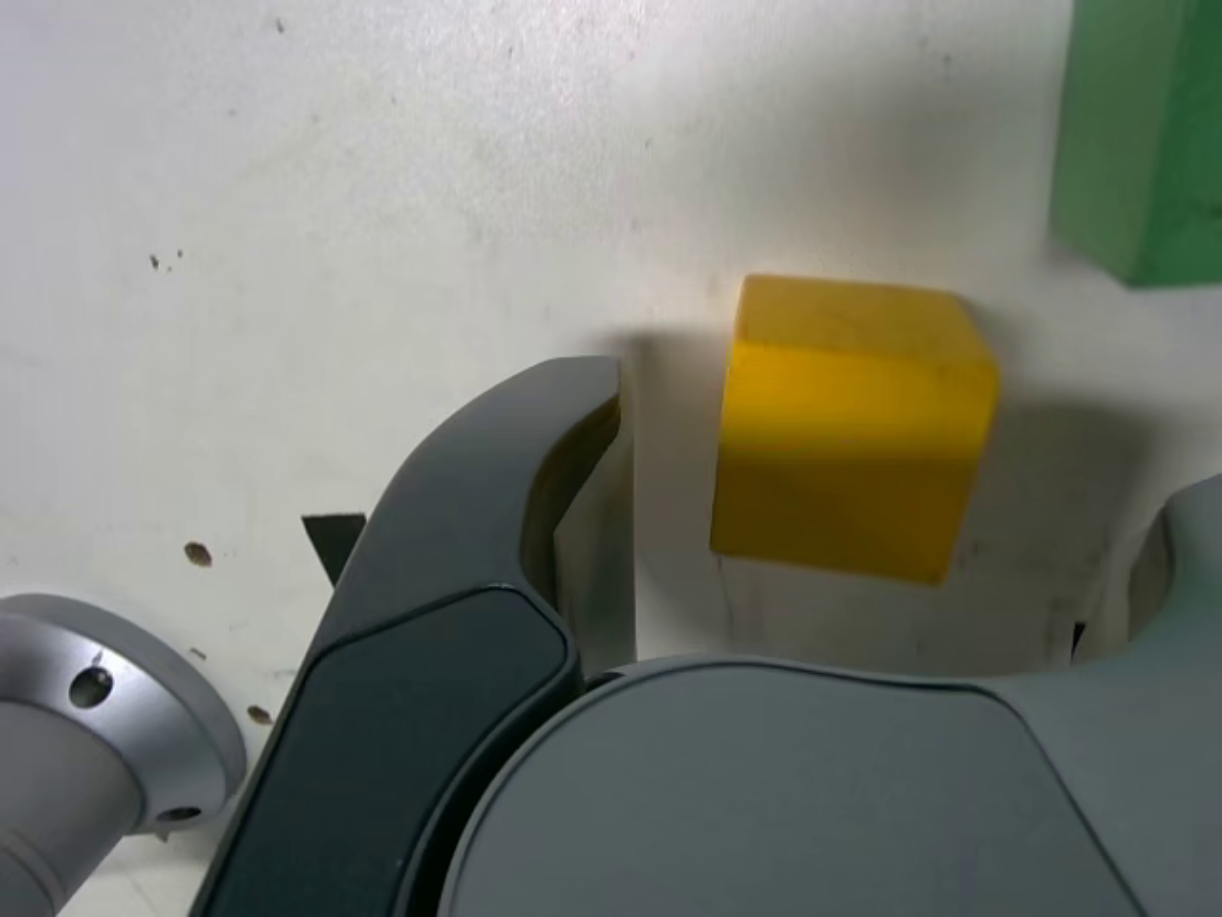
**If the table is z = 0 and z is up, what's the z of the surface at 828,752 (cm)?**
around 10.9 cm

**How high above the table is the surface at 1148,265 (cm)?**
around 4.0 cm

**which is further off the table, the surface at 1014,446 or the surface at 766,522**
the surface at 766,522

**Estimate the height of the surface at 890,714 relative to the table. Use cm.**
around 10.5 cm

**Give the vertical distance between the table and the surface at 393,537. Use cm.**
around 8.7 cm

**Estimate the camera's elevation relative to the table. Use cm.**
around 14.9 cm

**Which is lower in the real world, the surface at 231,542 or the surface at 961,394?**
the surface at 231,542

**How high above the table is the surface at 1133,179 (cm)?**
around 3.4 cm

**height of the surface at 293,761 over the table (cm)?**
around 11.3 cm

